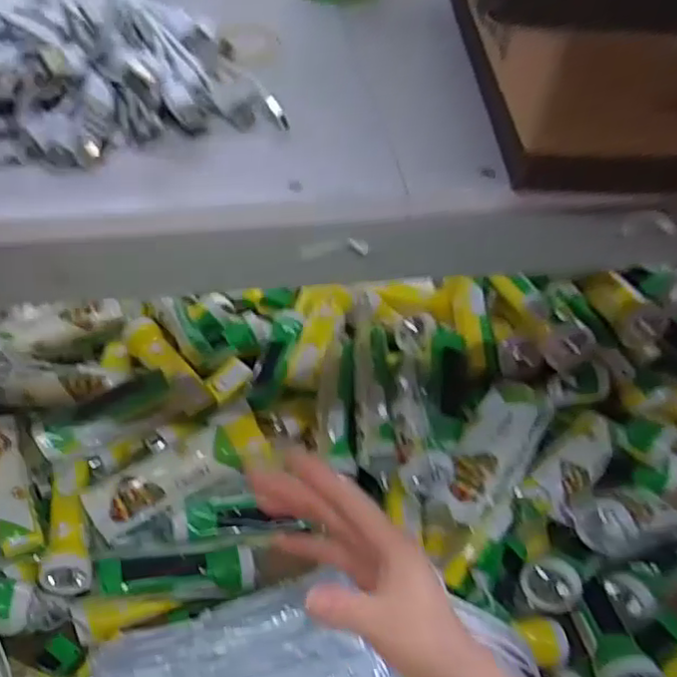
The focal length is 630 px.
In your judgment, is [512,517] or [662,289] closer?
[512,517]

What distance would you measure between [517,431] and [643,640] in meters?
0.26

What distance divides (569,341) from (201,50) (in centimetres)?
53.1

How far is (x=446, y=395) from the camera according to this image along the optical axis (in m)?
0.79

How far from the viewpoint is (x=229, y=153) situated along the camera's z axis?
361 millimetres

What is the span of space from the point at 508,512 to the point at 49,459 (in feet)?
1.67

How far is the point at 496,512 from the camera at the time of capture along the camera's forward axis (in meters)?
0.68

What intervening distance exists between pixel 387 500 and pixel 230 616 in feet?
0.78

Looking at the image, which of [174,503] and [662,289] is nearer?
[174,503]

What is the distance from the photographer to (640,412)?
0.83m

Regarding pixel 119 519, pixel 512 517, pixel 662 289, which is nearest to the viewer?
pixel 119 519

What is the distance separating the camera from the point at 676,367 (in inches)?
36.77

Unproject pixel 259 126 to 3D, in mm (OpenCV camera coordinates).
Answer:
(-49, -110, 374)

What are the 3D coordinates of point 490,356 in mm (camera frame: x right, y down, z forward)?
(171, 35, 823)

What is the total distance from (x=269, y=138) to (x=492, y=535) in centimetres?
49.0

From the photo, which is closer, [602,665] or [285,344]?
[602,665]

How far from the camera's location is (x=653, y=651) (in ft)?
2.23

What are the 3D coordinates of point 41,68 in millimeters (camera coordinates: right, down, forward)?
(-147, -127, 315)

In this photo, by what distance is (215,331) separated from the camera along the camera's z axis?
83.7cm

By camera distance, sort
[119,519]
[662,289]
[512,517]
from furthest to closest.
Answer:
[662,289] > [512,517] > [119,519]

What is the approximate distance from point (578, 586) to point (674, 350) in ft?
1.37

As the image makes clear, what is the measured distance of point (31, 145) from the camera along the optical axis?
326 millimetres

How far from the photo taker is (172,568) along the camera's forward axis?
62.9cm
